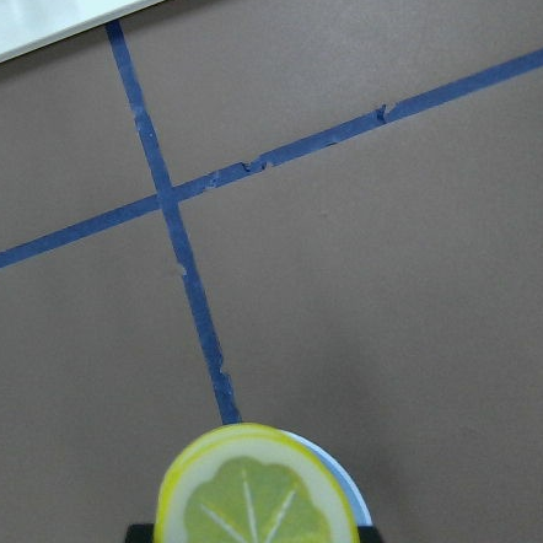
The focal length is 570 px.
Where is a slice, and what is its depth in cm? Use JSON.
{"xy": [245, 484], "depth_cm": 13.8}
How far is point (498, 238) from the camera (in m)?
0.284
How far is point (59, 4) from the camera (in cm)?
38.1
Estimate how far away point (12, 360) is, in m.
0.327
